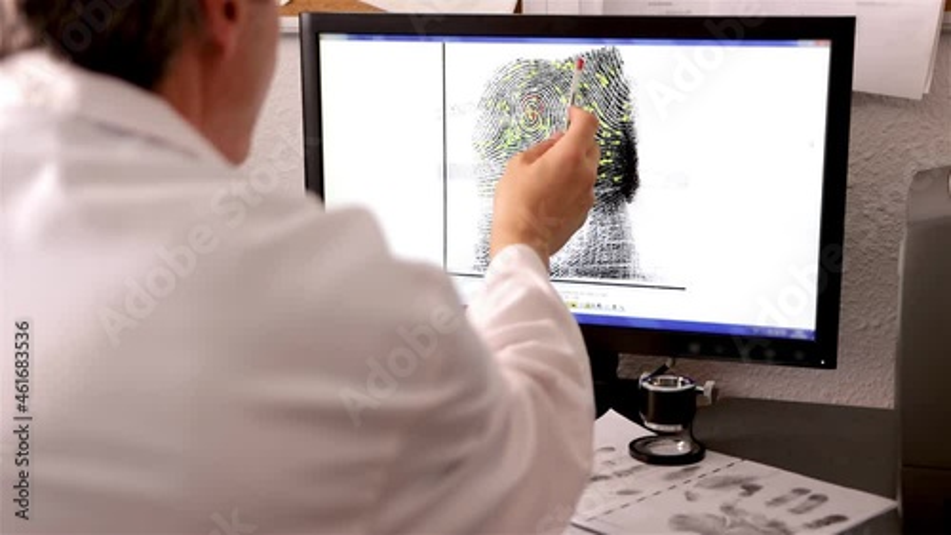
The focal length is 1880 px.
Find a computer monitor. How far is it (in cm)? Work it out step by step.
Position in the image: (662, 170)
Edge pixels: (305, 86), (841, 223)
Size in pixels = √((841 − 305)² + (223 − 86)²) = 553 px
Physical size ≈ 51.0 cm
Depth = focal length × physical size / size in pixels = 1880 × 51.0 / 553 = 173.4 cm
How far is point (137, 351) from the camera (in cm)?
114.5
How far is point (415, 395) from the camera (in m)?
1.190
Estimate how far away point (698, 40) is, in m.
1.689
